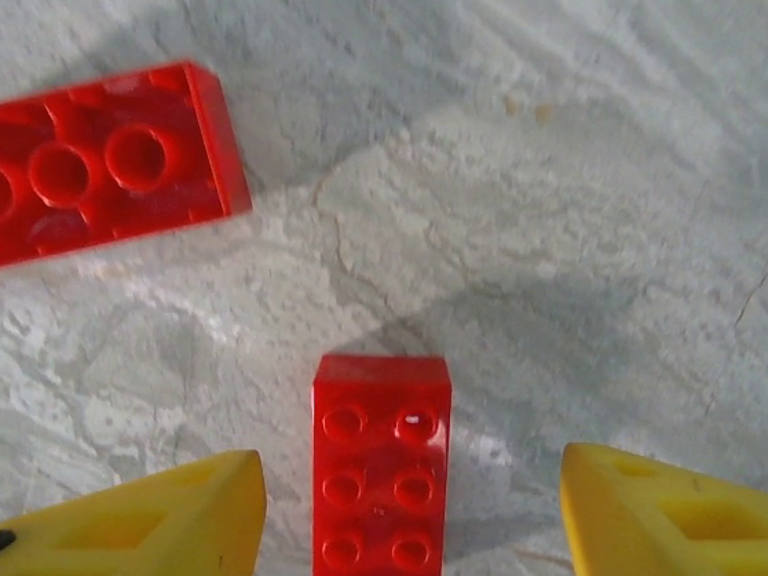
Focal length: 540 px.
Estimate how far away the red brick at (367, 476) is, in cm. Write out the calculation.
True size ≈ 3.0 cm
Edge pixels: (313, 476), (446, 476)
Size in pixels = 446 − 313 = 133 px
Distance from the camera = focal length × true size / size in pixels = 540 × 3.0 / 133 = 12.2 cm
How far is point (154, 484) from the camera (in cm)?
7.7
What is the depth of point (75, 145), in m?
0.107
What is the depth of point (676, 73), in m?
0.128
